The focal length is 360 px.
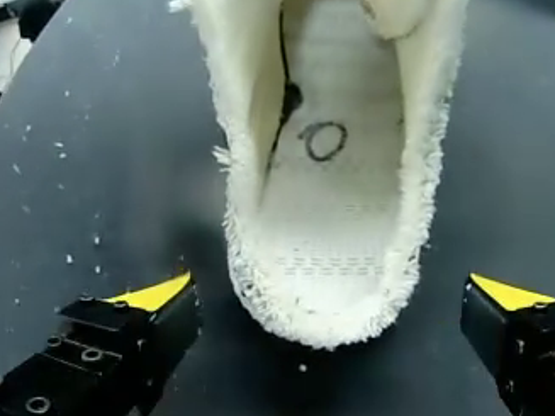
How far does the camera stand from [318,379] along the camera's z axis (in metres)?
0.136

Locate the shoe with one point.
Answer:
(333, 214)

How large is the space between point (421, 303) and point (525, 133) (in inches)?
5.05

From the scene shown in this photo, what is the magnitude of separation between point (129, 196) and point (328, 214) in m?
0.102

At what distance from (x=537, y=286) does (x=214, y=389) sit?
0.515ft

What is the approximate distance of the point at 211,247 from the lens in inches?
6.41

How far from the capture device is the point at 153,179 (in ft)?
0.588

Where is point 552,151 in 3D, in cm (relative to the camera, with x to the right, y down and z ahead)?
(16.7, -3.0, 17.1)

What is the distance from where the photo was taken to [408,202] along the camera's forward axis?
112 millimetres

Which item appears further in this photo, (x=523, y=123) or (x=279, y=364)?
(x=523, y=123)

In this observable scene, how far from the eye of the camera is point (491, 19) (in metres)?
0.227

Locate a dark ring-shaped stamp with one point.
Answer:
(319,141)

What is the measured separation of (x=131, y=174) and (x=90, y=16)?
18.4 cm

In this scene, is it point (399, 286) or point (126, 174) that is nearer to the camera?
point (399, 286)

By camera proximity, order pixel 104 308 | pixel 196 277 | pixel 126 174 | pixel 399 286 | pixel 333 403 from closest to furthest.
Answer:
pixel 104 308 < pixel 399 286 < pixel 333 403 < pixel 196 277 < pixel 126 174

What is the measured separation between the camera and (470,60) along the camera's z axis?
0.207m

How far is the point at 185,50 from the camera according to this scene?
220 mm

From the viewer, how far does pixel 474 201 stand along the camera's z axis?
0.163 m

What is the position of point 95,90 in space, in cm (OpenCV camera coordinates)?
(-12.5, -7.3, 21.1)
